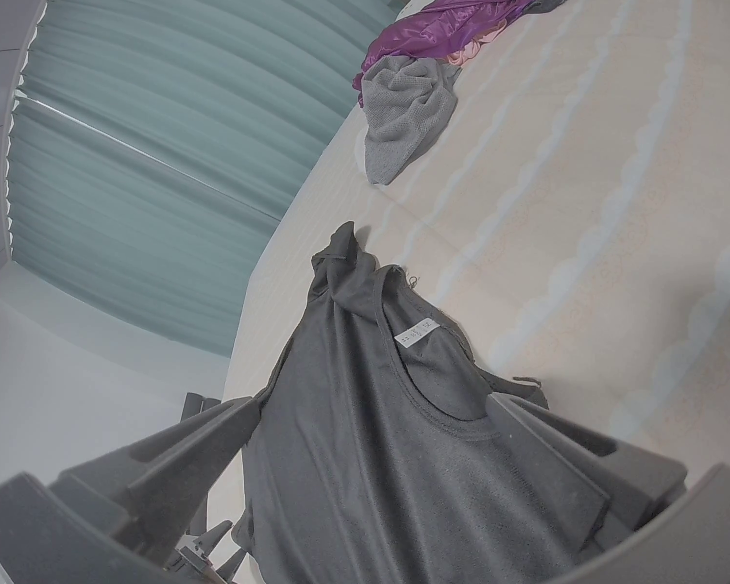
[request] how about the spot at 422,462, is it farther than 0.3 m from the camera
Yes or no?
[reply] No.
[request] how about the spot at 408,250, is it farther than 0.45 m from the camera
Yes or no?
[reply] No.
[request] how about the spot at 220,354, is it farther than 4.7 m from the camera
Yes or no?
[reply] No.
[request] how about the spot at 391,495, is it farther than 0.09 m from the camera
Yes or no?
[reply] Yes.
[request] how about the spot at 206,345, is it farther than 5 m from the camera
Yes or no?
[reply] No.
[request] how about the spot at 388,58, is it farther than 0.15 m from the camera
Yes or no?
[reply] Yes.
